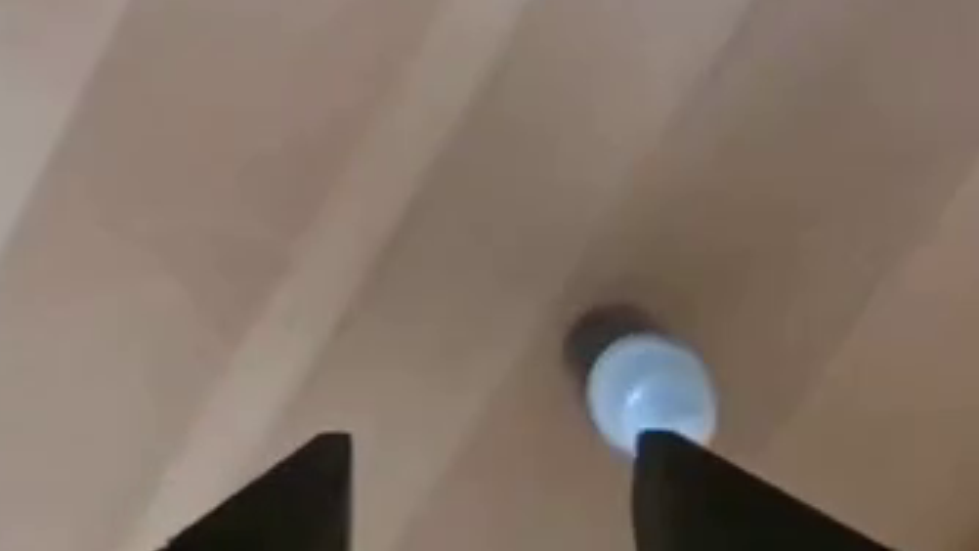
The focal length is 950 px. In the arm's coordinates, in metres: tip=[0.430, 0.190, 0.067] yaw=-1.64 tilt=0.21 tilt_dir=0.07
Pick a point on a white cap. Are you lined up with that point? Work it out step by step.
White cap: pixel (640, 397)
Where the gripper would land: (451, 366)
Offset right in the picture ≈ 0.027 m
Offset up in the picture ≈ 0.002 m
Picture right, in the arm's axes = (cos(yaw), sin(yaw)) = (cos(-1.64), sin(-1.64)) = (-0.069, -0.998)
Picture up, in the arm's axes = (-sin(yaw), cos(yaw)) = (0.998, -0.069)
Move = offset right × picture right + offset up × picture up = 0.027 × (-0.069, -0.998) + 0.002 × (0.998, -0.069) = (0.000, -0.027) m
Goal = tip + move = (0.430, 0.190) + (0.000, -0.027) = (0.430, 0.163) m
Distance to move = √(0.000² + (-0.027)²) = 0.027 m
Lined up (within 0.02 m)? 0.027 ≥ 0.02, so no
